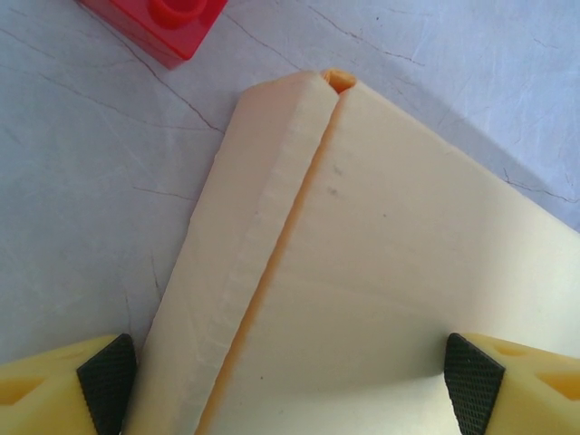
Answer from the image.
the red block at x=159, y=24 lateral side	left
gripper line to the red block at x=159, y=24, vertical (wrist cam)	up by 3.0 in
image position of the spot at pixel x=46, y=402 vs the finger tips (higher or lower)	lower
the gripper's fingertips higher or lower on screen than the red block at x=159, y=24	lower
